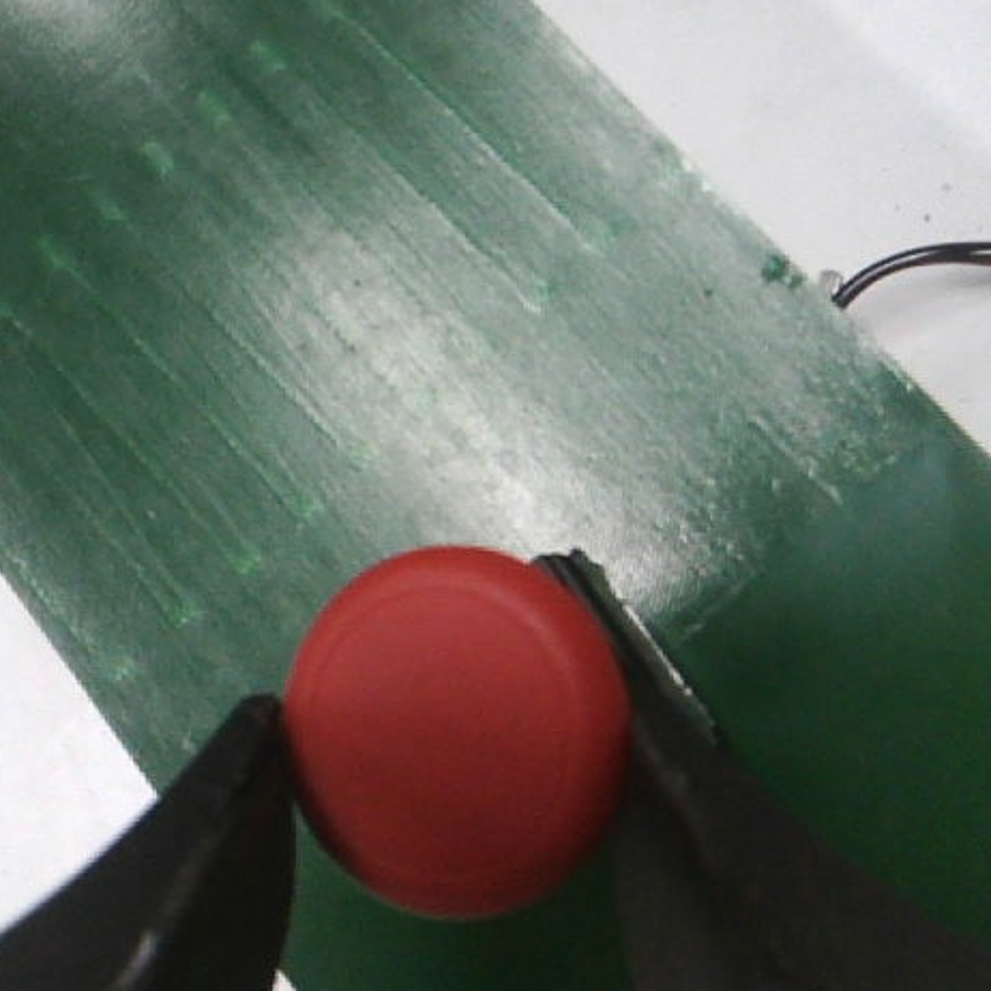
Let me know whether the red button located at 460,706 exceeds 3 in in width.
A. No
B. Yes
A
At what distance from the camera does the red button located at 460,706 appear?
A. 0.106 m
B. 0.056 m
A
